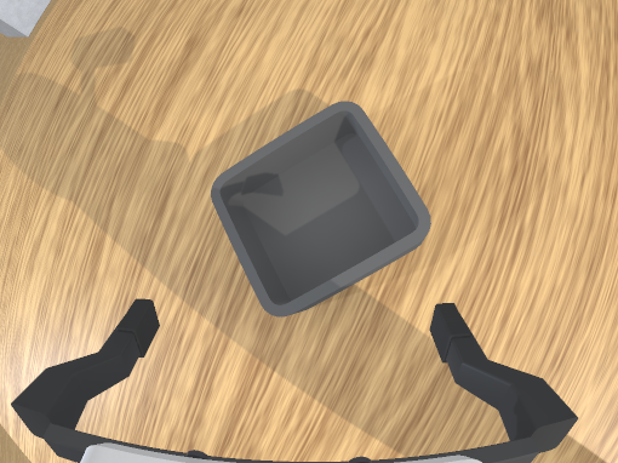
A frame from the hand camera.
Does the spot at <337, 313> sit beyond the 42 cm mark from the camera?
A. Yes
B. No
B.
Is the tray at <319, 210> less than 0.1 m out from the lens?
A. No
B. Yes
A.
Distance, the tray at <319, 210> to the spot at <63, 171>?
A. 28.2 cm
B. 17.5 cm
A.
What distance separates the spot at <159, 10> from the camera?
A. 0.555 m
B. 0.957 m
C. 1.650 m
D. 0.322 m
D.
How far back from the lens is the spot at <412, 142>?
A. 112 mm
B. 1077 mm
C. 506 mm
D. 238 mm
D.
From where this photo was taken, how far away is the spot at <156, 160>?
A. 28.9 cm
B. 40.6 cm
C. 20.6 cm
A.
